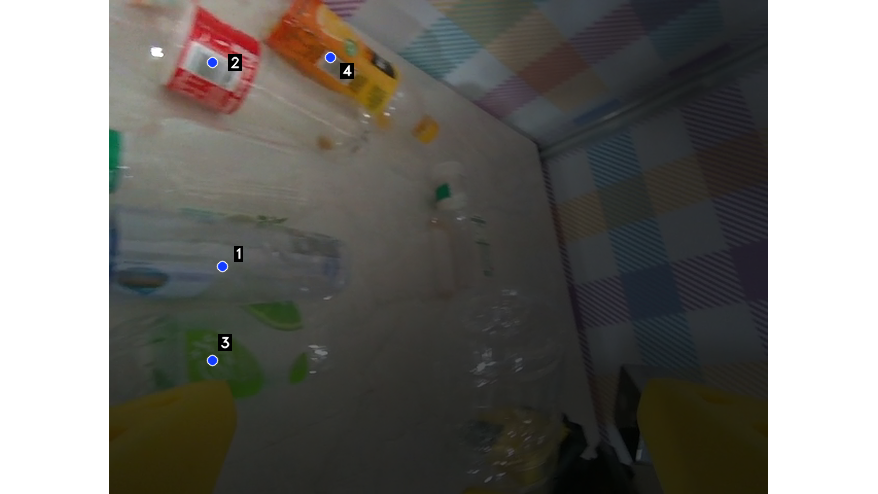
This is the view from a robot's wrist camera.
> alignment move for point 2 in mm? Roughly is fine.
152 mm to the left; 67 mm up
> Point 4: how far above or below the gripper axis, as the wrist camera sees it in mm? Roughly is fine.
68 mm up
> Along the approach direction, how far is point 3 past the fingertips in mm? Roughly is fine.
103 mm
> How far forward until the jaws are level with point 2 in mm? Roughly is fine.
236 mm
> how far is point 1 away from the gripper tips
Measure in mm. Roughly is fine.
211 mm
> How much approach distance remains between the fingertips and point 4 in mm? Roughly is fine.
350 mm
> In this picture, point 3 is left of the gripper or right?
Left
